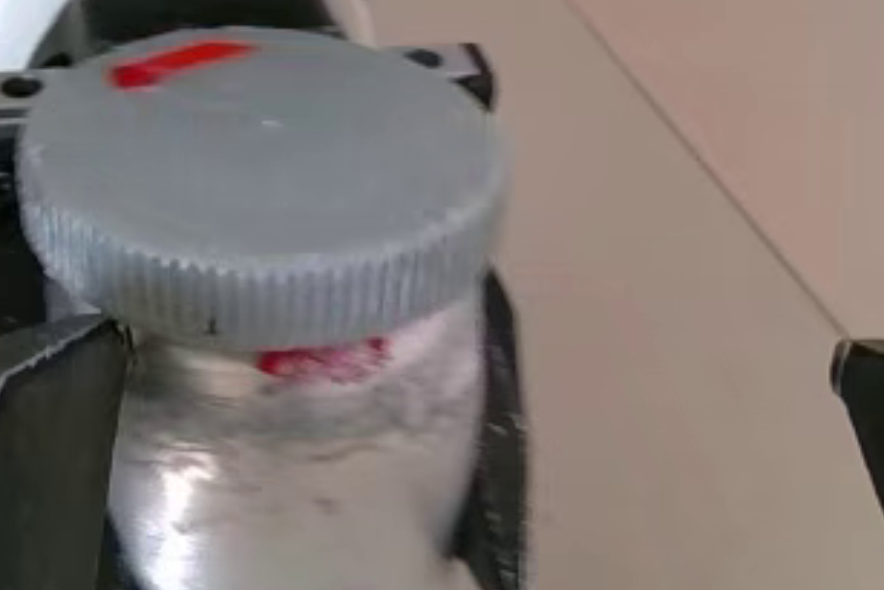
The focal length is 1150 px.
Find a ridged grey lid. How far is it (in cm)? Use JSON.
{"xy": [240, 188], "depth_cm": 10.5}
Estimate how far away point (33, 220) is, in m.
0.105
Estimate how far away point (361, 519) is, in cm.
11.8
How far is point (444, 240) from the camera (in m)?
0.102
